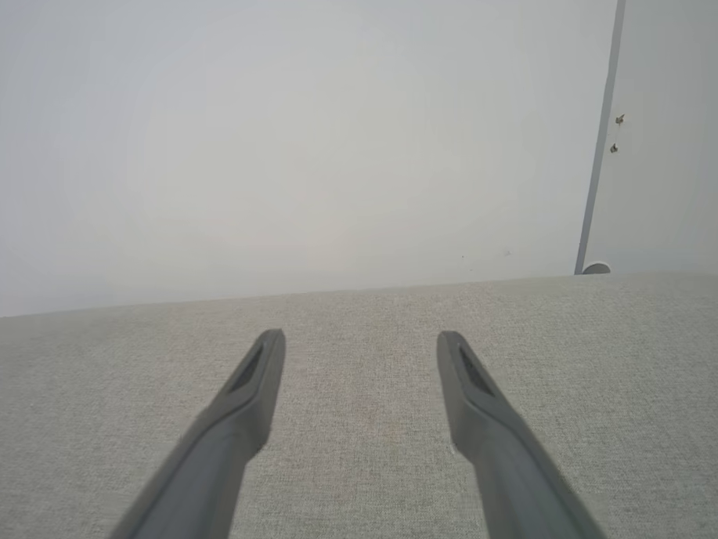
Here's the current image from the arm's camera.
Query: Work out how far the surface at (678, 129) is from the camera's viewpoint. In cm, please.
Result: approx. 49.3 cm
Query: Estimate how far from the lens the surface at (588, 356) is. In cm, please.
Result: approx. 28.3 cm
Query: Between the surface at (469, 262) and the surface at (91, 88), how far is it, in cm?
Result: approx. 56.7 cm
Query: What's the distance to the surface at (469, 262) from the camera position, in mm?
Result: approx. 572 mm
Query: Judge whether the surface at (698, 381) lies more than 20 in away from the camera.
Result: no
